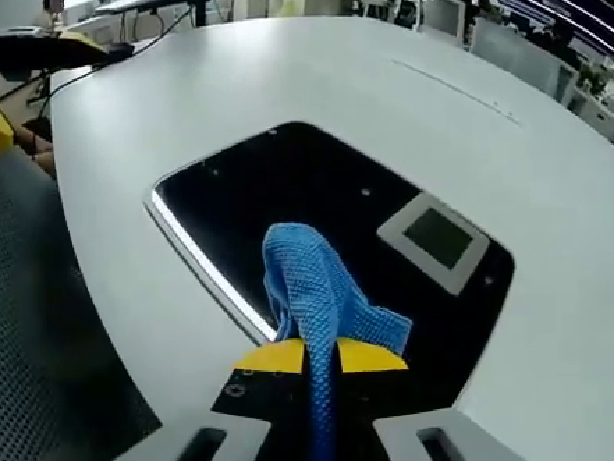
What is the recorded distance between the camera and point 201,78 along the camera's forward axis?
1.103ft

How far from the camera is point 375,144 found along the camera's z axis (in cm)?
25.9

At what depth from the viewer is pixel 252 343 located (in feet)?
0.435

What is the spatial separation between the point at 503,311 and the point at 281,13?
415.1 cm

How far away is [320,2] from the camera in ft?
9.571

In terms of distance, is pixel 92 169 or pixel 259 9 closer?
pixel 92 169

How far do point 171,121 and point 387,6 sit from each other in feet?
13.291

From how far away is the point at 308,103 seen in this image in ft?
0.989

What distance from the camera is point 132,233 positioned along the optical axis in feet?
0.543

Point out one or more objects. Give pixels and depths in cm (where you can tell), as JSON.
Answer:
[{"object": "white table", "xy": [261, 66], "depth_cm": 38.1}, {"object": "mirror", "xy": [302, 198]}]

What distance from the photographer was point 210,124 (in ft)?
0.837

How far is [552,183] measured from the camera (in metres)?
0.271

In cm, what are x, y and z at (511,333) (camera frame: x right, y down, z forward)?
(12.5, 6.6, 14.1)

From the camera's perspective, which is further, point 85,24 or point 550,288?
point 85,24

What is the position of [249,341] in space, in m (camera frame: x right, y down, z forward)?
(-0.027, 0.054, 0.133)

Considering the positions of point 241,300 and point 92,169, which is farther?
point 92,169

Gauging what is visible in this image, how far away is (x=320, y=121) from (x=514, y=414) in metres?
0.287

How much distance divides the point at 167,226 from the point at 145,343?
0.249 feet
